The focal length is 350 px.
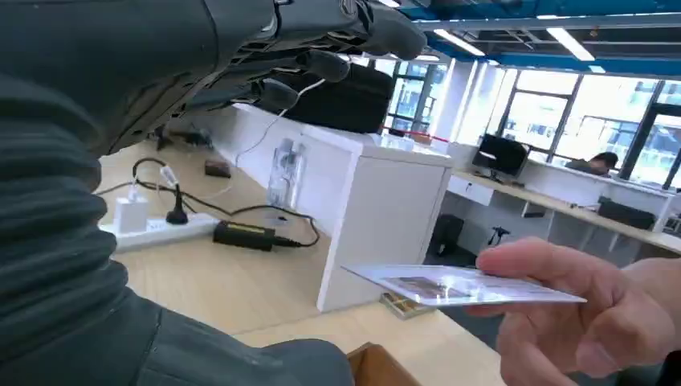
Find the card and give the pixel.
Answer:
(462, 288)

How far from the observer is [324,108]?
0.63 meters

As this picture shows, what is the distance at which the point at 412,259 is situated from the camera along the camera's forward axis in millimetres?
677
